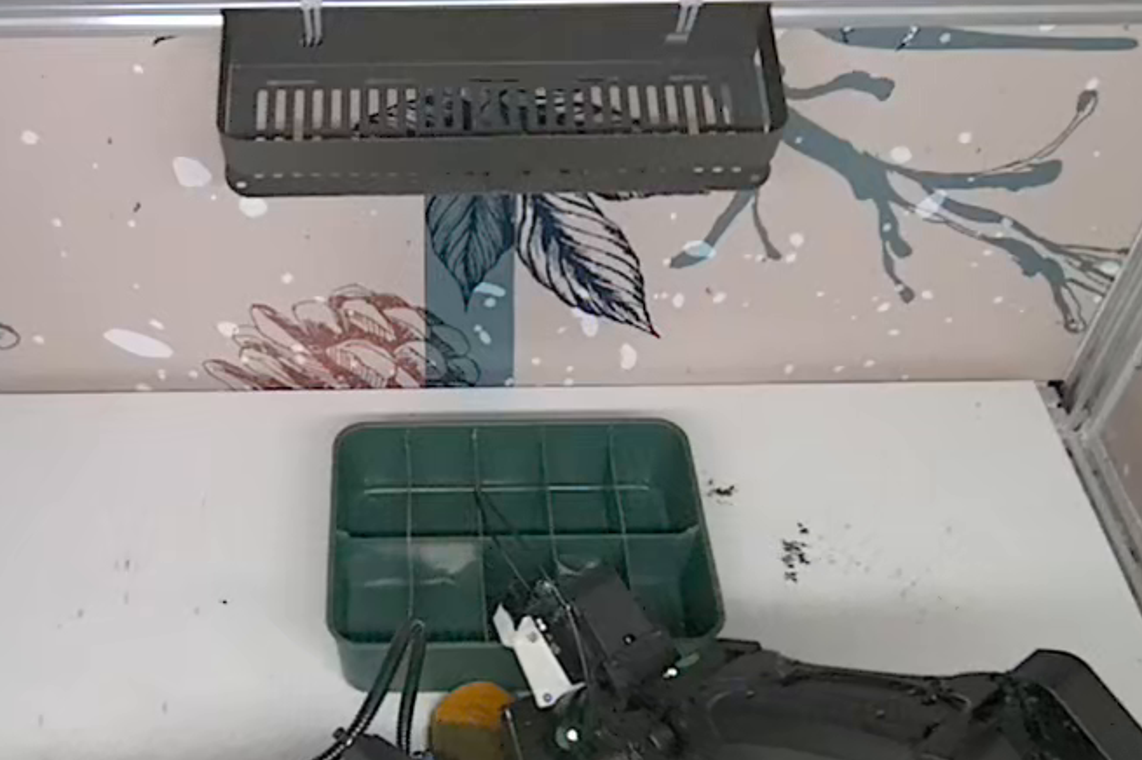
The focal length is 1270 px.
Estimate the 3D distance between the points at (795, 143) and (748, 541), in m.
0.342
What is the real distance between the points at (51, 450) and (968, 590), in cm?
83.6
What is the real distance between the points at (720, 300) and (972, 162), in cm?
24.2
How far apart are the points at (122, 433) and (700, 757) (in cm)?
70.8
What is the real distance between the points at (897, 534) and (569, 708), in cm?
43.4
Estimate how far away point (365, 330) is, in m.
1.217
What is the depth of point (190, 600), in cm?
107.9
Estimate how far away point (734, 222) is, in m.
1.131
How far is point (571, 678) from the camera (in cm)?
80.7
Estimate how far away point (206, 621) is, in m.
1.081
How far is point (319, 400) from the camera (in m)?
1.256
